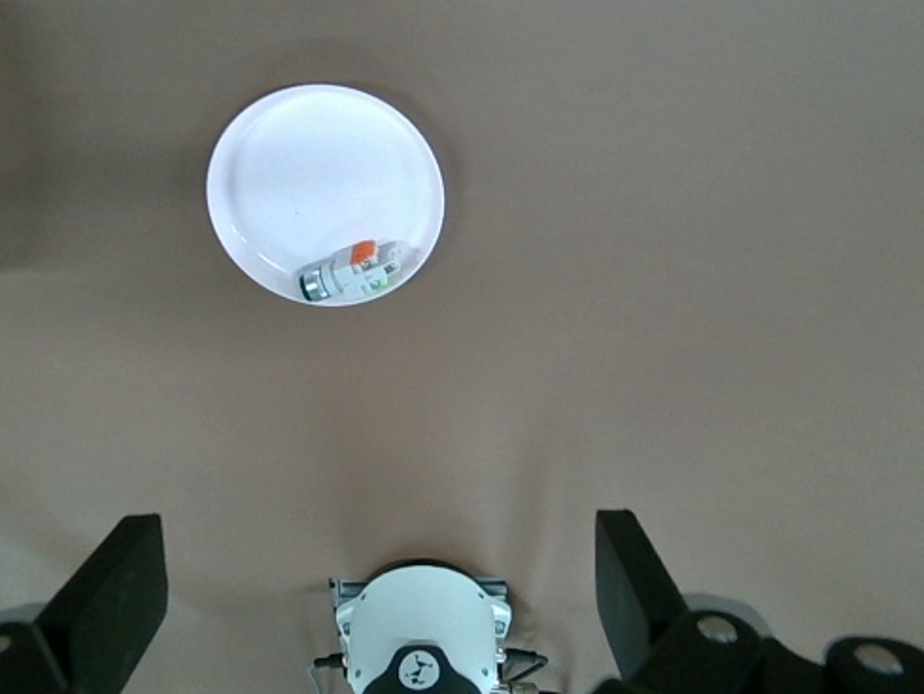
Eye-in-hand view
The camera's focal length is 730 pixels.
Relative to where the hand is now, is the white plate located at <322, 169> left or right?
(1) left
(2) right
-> 1
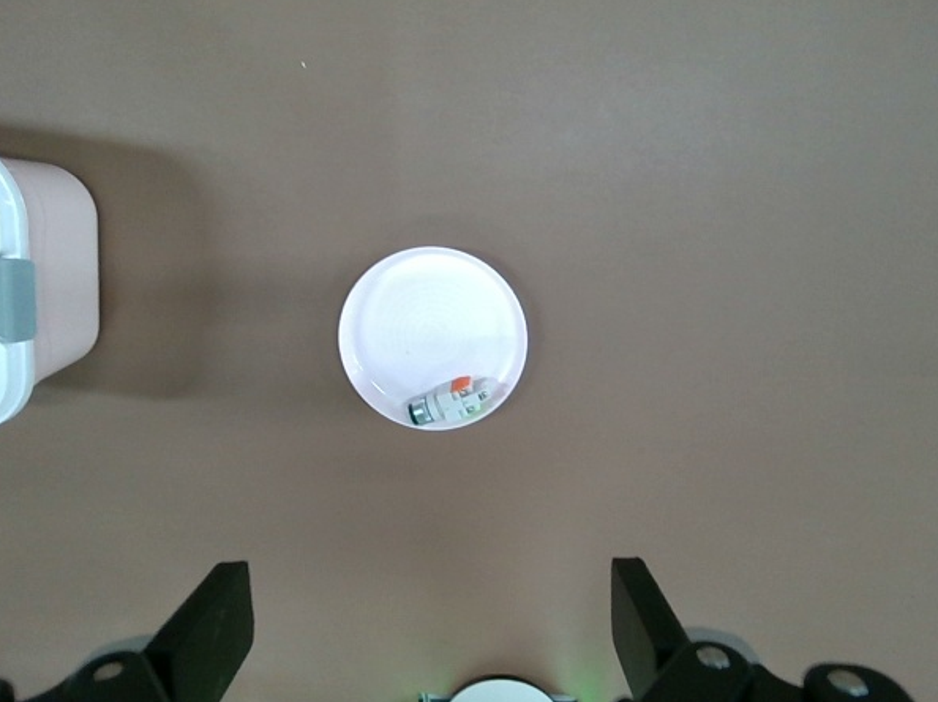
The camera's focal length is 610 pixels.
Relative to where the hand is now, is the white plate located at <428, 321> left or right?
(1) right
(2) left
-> 2
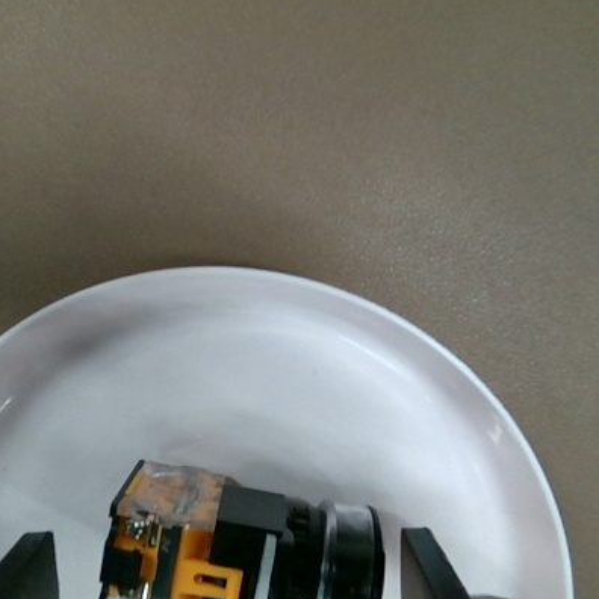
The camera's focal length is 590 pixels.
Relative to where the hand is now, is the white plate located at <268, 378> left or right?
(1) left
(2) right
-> 2
